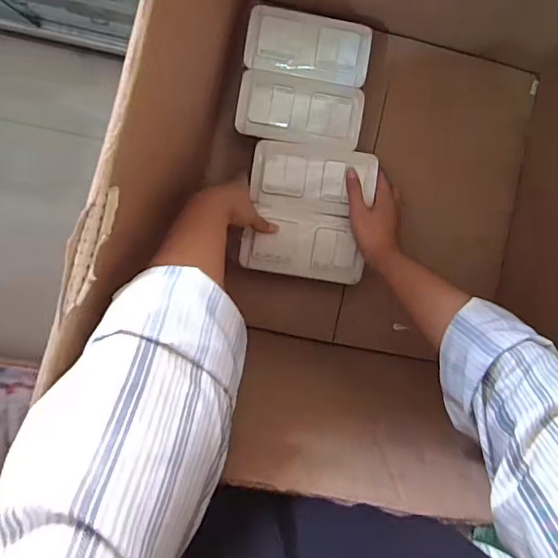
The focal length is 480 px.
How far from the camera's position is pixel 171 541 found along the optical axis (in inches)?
9.66

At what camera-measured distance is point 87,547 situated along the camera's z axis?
0.718 ft

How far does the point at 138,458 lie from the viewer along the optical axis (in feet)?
0.81

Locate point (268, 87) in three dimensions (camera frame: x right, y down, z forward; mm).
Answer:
(-11, -234, 557)

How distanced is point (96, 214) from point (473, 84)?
1.682 ft

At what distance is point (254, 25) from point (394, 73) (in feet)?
0.65

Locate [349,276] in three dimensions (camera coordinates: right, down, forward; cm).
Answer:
(9.0, -0.8, 59.0)

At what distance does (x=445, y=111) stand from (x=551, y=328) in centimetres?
31.5

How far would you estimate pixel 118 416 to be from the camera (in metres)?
0.26

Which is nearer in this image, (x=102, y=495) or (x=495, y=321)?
(x=102, y=495)

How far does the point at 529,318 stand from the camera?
0.54m

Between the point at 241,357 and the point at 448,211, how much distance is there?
0.46 m

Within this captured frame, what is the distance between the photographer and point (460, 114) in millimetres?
613

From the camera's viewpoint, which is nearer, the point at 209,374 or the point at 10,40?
the point at 209,374

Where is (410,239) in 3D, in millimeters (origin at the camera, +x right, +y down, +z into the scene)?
(197, -61, 688)

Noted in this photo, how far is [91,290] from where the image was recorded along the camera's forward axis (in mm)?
326

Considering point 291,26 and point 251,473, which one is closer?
point 251,473

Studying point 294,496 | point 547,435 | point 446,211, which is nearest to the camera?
point 547,435

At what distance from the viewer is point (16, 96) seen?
159.7cm

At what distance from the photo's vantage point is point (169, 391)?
28.0 cm

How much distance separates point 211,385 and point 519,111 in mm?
562

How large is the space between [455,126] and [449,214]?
128mm

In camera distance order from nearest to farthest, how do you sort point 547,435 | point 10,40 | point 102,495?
point 102,495, point 547,435, point 10,40
